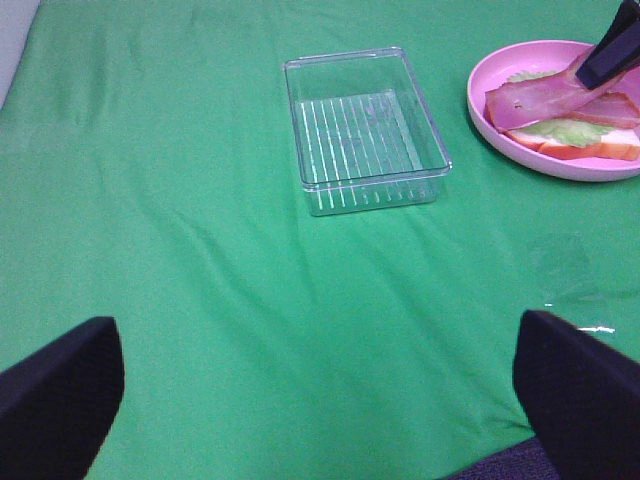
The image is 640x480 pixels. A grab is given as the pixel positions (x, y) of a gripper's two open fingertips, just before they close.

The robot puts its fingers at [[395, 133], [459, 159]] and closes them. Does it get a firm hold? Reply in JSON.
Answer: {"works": true}

